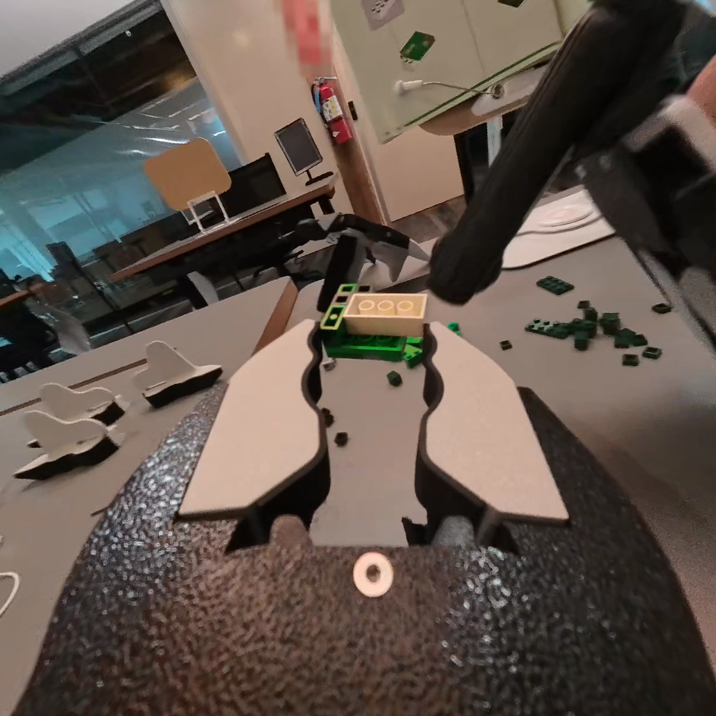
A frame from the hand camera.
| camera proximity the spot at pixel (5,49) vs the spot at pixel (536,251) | the spot at pixel (536,251) |
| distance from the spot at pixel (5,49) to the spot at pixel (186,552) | 493.6 cm |
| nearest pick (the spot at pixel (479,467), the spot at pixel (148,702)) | the spot at pixel (148,702) |
